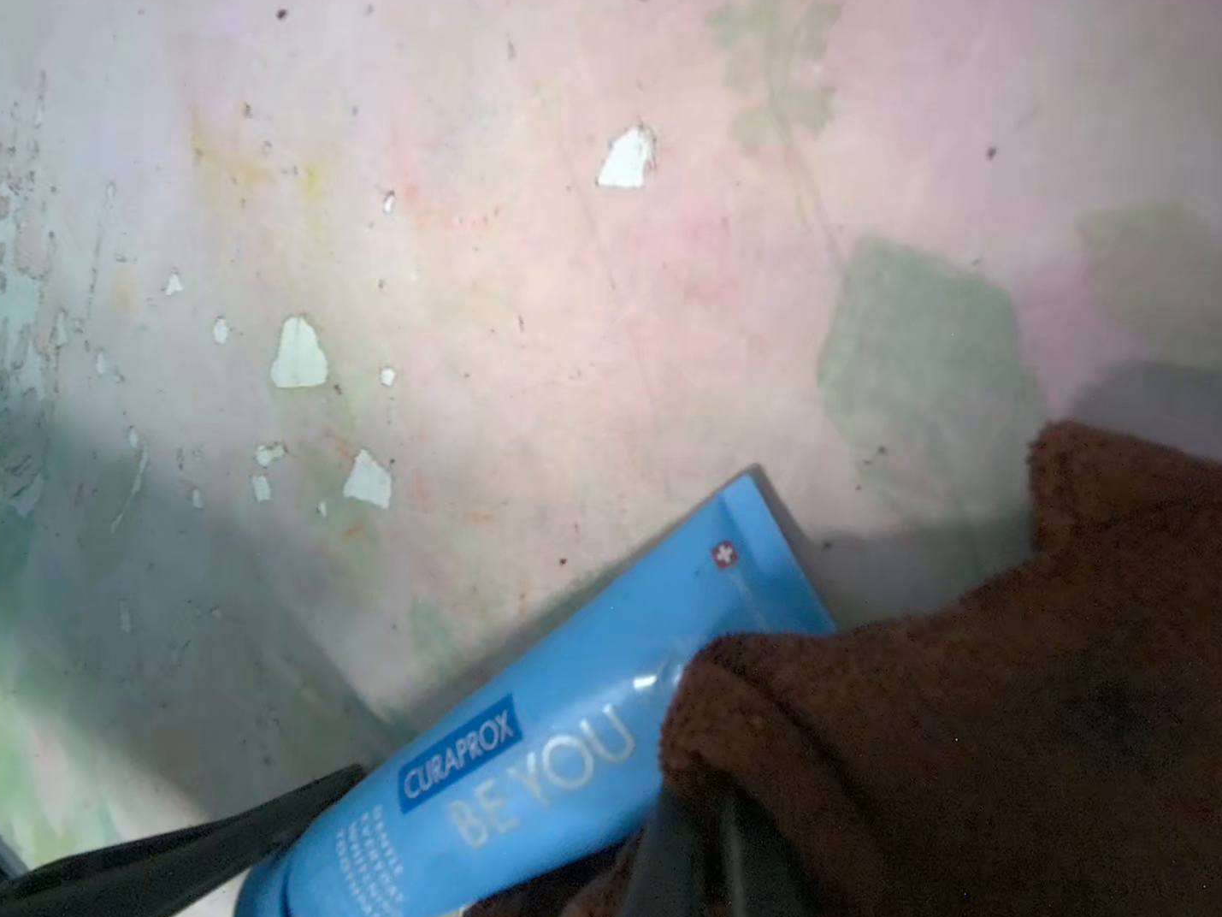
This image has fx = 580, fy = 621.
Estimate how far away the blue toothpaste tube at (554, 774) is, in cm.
10.1
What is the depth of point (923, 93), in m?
0.087
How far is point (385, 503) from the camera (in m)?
0.139
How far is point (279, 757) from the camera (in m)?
0.166
